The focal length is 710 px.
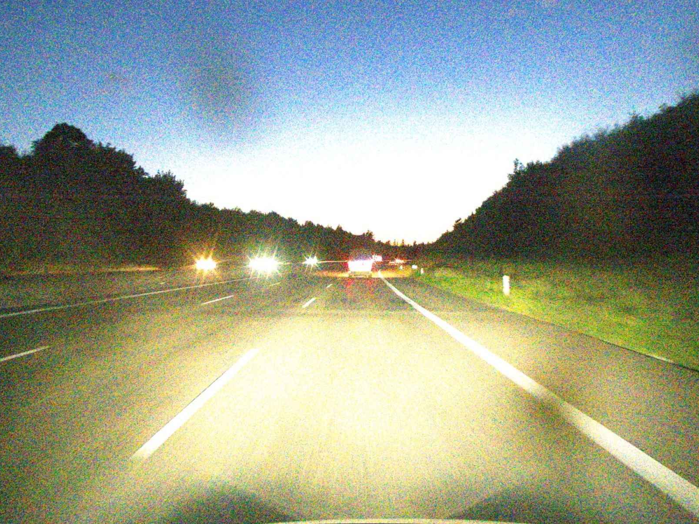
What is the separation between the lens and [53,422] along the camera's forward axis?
21.3 feet

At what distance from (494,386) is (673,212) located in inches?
892

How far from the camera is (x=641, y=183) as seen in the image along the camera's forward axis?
108ft

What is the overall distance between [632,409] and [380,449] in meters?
3.20

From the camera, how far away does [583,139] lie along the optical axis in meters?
55.4

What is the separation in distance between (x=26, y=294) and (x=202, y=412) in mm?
17321

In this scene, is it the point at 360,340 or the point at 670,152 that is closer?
the point at 360,340

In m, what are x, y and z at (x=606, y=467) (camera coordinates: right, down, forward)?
(1.94, 1.48, 5.27)

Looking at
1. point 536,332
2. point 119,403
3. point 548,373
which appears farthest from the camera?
point 536,332

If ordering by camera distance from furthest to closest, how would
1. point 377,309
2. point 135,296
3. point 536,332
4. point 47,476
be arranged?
point 135,296
point 377,309
point 536,332
point 47,476

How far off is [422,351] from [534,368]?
2109 mm

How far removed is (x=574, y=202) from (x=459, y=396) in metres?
38.8

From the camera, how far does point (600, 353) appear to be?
457 inches

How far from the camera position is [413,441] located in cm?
593

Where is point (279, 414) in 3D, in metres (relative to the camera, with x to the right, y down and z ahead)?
(-0.68, 1.41, 6.89)

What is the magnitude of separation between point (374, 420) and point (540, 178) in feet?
193

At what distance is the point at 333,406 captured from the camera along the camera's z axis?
7.31 meters

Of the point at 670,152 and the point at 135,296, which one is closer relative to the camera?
the point at 135,296

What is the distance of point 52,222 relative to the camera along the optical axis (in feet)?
247

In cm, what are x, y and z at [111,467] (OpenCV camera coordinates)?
(-170, 140, 510)

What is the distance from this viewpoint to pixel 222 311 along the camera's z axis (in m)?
19.8

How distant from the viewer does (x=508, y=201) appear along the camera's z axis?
73.7m
